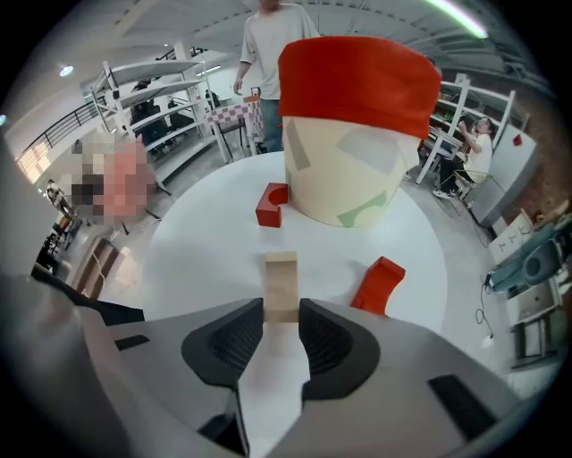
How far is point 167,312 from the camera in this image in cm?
12.0

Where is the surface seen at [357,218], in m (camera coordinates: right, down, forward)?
(0.097, -0.016, 0.162)

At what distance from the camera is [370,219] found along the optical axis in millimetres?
165

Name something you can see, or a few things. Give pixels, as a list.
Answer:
- pale wooden block [281, 282]
- container [353, 86]
- table [197, 251]
- red arch block [272, 206]

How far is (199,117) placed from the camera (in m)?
2.145

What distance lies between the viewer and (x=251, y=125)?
1261mm

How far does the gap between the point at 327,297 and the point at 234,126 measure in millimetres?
2275

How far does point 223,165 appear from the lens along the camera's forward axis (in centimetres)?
175.8

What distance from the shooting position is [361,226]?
17.3cm

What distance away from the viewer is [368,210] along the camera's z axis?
15.3cm

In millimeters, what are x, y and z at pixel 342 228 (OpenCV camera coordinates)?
(80, -4, 174)

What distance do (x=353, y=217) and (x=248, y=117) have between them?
66.02 inches

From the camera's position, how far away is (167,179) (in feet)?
5.652
